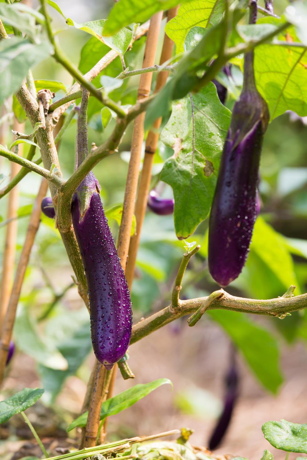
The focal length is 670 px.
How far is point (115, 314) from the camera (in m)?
0.55
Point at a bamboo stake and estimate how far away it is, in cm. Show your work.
Pixel: (127, 211)
Opposite edges: (88, 446), (162, 11)
Size in the image = sqrt((162 - 88)^2 + (446 - 11)^2) = 441 px
Physical size ≈ 44.9 cm
Depth = focal length * physical size / size in the image = 670 * 44.9 / 441 = 68.2 cm
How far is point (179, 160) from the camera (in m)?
0.61
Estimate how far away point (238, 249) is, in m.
0.51
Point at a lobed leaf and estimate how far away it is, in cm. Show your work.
Pixel: (193, 156)
Opposite edges: (184, 239), (204, 87)
Size in the image = sqrt((204 - 184)^2 + (239 - 87)^2) = 153 px
Physical size ≈ 14.2 cm
Depth = focal length * physical size / size in the image = 670 * 14.2 / 153 = 62.2 cm
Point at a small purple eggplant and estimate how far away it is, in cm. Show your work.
Pixel: (101, 262)
Opposite edges: (83, 92), (110, 368)
Size in the image = sqrt((110 - 83)^2 + (368 - 92)^2) = 277 px
Physical size ≈ 23.0 cm
Depth = focal length * physical size / size in the image = 670 * 23.0 / 277 = 55.6 cm
